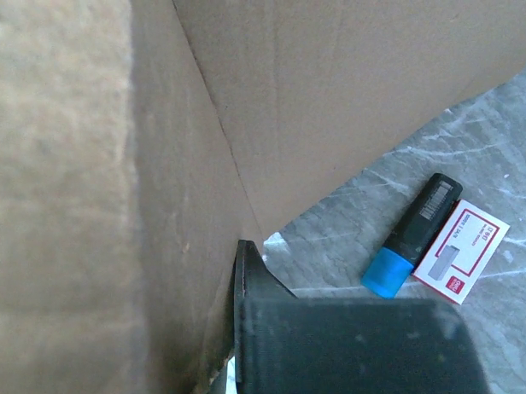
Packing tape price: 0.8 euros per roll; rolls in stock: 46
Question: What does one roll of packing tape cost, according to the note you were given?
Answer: 0.8 euros

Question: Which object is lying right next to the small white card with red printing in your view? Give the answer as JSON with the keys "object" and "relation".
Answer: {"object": "black marker-like object with a blue end", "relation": "next to the card"}

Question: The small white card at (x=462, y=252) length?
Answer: Around 68mm.

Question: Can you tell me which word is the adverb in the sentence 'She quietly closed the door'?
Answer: Quietly

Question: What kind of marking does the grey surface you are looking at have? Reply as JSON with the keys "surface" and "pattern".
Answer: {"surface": "grey", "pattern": "pale, marble-like veins"}

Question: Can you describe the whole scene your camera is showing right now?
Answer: Large brown cardboard surfaces fill the left and top of my view, with a dark gripper part at the bottom. Beyond them, a few small objects lie close together on a grey surface.

